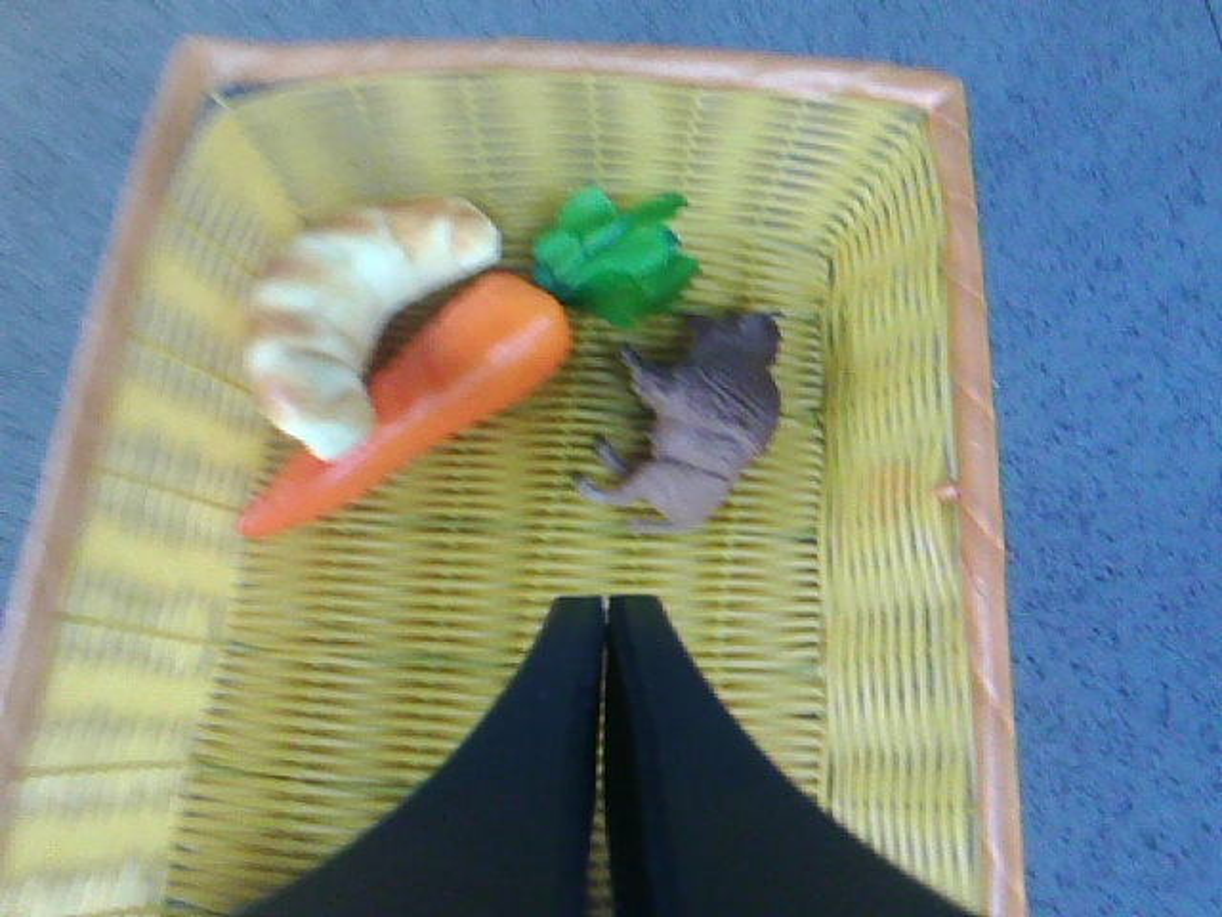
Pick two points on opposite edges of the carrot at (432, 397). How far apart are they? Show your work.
Actual size ≈ 12.9 cm
Opposite edges: (281, 531), (549, 295)
Apparent size = √((549 - 281)² + (531 - 295)²) = 357 px
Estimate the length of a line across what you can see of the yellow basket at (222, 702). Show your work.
Actual size ≈ 29.4 cm
Opposite edges: (45, 478), (996, 476)
Apparent size = √((996 - 45)² + (478 - 476)²) = 951 px
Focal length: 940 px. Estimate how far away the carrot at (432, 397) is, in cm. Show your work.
Distance = focal length · actual size / apparent size = 940 · 12.9 / 357 = 34.0 cm
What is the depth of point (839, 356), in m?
0.36
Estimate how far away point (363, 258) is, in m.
0.34
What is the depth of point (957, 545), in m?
0.29
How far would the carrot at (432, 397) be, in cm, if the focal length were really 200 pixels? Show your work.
Distance = focal length · actual size / apparent size = 200 · 12.9 / 357 = 7.2 cm
